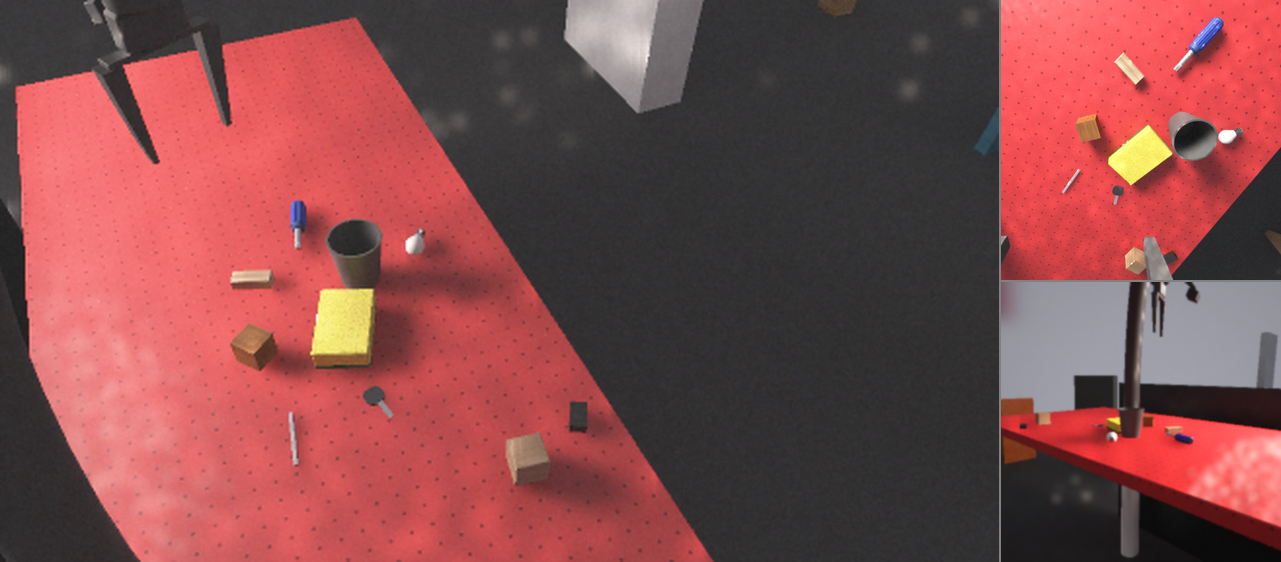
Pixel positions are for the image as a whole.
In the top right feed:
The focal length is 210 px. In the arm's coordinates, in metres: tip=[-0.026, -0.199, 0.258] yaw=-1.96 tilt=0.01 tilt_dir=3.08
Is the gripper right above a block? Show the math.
Block: pixel (1129, 68)
Going straight down, the gripper lands at: (1103, 107)
Error right in the picture ≈ 0.047 m
Error up in the picture ≈ 0.073 m
Picture right, in the arm's axes = (cos(yaw), sin(yaw)) = (cos(-1.96), sin(-1.96)) = (-0.379, -0.925)
Picture up, in the arm's axes = (-sin(yaw), cos(yaw)) = (0.925, -0.379)
Move = error right × picture right + error up × picture up = 0.047 × (-0.379, -0.925) + 0.073 × (0.925, -0.379) = (0.050, -0.071) m
New position = tip + move = (-0.026, -0.199) + (0.050, -0.071) = (0.024, -0.270) m
Length of the move = √(0.050² + (-0.071)²) = 0.087 m
Lined up (within 0.02 m)? 0.087 ≥ 0.02, so no
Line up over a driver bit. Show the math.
Driver bit: pixel (1071, 181)
Going straight down, the gripper lands at: (1103, 107)
Error right in the picture ≈ -0.075 m
Error up in the picture ≈ -0.167 m
Picture right, in the arm's axes = (cos(yaw), sin(yaw)) = (cos(-1.96), sin(-1.96)) = (-0.379, -0.925)
Picture up, in the arm's axes = (-sin(yaw), cos(yaw)) = (0.925, -0.379)
Move = error right × picture right + error up × picture up = -0.075 × (-0.379, -0.925) + (-0.167) × (0.925, -0.379) = (-0.126, 0.133) m
New position = tip + move = (-0.026, -0.199) + (-0.126, 0.133) = (-0.152, -0.066) m
Length of the move = √((-0.126)² + 0.133²) = 0.183 m
Lined up already (within 0.02 m)? 0.183 ≥ 0.02, so no
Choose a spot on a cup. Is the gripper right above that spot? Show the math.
Cup: pixel (1192, 136)
Going straight down, the gripper lands at: (1103, 107)
Error right in the picture ≈ 0.173 m
Error up in the picture ≈ -0.052 m
Picture right, in the arm's axes = (cos(yaw), sin(yaw)) = (cos(-1.96), sin(-1.96)) = (-0.379, -0.925)
Picture up, in the arm's axes = (-sin(yaw), cos(yaw)) = (0.925, -0.379)
Move = error right × picture right + error up × picture up = 0.173 × (-0.379, -0.925) + (-0.052) × (0.925, -0.379) = (-0.114, -0.140) m
New position = tip + move = (-0.026, -0.199) + (-0.114, -0.140) = (-0.140, -0.339) m
Length of the move = √((-0.114)² + (-0.140)²) = 0.181 m
Lined up (within 0.02 m)? 0.181 ≥ 0.02, so no
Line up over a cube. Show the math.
Cube: pixel (1089, 127)
Going straight down, the gripper lands at: (1103, 107)
Error right in the picture ≈ -0.025 m
Error up in the picture ≈ -0.029 m
Picture right, in the arm's axes = (cos(yaw), sin(yaw)) = (cos(-1.96), sin(-1.96)) = (-0.379, -0.925)
Picture up, in the arm's axes = (-sin(yaw), cos(yaw)) = (0.925, -0.379)
Move = error right × picture right + error up × picture up = -0.025 × (-0.379, -0.925) + (-0.029) × (0.925, -0.379) = (-0.017, 0.034) m
New position = tip + move = (-0.026, -0.199) + (-0.017, 0.034) = (-0.043, -0.165) m
Length of the move = √((-0.017)² + 0.034²) = 0.038 m
Lined up already (within 0.02 m)? 0.038 ≥ 0.02, so no
